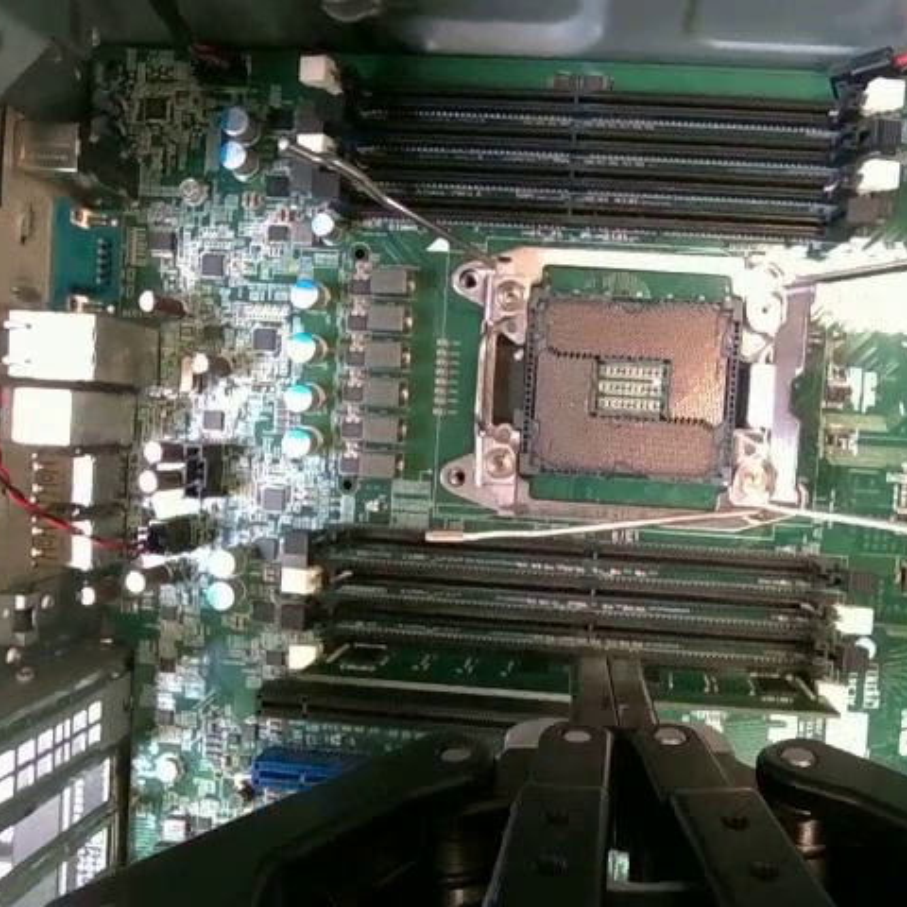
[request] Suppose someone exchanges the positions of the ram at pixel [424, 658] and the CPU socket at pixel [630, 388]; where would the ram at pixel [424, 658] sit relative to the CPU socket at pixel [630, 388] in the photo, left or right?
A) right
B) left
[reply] A) right
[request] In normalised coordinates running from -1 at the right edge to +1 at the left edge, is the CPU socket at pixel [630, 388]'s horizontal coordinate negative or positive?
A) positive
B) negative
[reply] B) negative
